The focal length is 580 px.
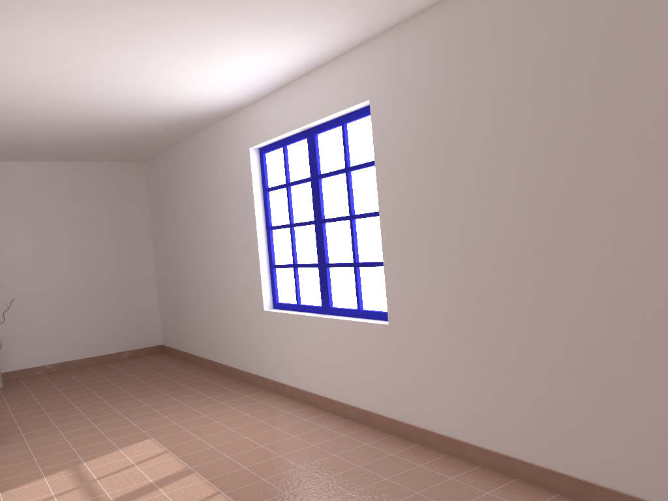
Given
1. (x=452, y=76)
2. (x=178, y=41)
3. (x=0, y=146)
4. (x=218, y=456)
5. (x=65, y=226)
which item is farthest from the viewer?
(x=65, y=226)

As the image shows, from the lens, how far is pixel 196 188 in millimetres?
6175

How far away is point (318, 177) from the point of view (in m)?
4.39

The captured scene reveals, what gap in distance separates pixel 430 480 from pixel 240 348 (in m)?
2.96

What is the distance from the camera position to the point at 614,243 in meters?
2.41

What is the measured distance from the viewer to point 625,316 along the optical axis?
240 centimetres

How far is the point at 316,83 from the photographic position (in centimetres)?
413

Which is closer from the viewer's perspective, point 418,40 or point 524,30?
point 524,30

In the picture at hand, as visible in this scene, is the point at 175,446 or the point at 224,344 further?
the point at 224,344

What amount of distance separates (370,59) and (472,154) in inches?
41.2

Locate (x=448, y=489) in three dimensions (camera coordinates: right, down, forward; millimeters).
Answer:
(566, 1182, 2860)

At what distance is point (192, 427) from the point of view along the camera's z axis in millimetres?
4227

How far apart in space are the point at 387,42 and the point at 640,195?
1.79 metres

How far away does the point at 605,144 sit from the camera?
2.41m

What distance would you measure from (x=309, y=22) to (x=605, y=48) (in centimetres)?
158

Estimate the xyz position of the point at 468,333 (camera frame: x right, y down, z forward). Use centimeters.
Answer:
(73, 45, 312)

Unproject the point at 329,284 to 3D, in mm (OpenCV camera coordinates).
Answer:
(-32, 261, 4410)

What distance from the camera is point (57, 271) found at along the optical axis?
691 cm

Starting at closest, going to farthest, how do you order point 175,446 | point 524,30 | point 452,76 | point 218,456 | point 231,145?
1. point 524,30
2. point 452,76
3. point 218,456
4. point 175,446
5. point 231,145

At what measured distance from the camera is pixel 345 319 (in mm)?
4099

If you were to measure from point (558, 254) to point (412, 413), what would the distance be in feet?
4.78

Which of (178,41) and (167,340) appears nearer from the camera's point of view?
(178,41)

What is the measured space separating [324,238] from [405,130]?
1266 millimetres
